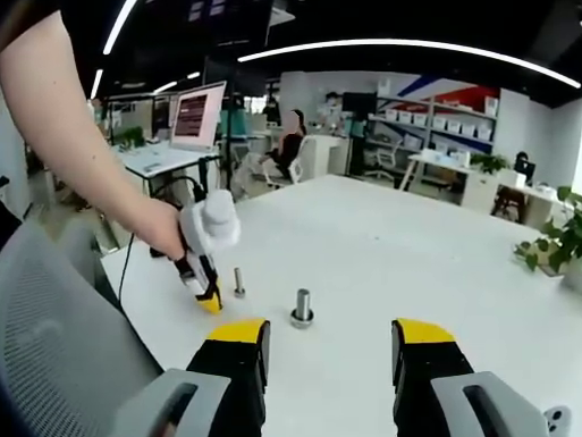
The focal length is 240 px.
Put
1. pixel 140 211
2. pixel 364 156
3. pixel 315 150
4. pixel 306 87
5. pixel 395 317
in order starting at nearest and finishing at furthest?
pixel 140 211
pixel 395 317
pixel 315 150
pixel 364 156
pixel 306 87

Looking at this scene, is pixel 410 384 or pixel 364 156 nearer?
pixel 410 384

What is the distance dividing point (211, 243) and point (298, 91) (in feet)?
20.87

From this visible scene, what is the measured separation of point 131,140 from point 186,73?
258.0cm

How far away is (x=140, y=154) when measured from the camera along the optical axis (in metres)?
0.85

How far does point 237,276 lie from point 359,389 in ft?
0.85

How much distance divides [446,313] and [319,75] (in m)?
6.27

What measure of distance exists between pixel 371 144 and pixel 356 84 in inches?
66.14

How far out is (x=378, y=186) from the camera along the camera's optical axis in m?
1.13

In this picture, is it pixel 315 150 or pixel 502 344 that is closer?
pixel 502 344

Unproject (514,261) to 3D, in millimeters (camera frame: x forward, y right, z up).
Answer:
(478, 665, -137)

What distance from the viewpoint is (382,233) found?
657 millimetres

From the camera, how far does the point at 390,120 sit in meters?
4.68

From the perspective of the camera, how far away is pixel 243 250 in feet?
1.81

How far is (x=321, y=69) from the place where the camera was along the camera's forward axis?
521.5 centimetres

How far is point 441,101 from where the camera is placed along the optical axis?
12.757 ft

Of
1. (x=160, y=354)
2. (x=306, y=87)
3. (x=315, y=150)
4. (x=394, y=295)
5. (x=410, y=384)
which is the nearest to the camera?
(x=410, y=384)

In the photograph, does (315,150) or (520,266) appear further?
(315,150)

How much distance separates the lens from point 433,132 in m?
4.11

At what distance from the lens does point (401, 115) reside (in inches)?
177.43

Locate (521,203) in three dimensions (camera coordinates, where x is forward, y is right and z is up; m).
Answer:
(2.395, 3.493, 0.220)

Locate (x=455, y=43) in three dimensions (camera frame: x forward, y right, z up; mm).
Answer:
(2234, 2364, 2684)

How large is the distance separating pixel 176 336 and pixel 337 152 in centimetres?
401.6
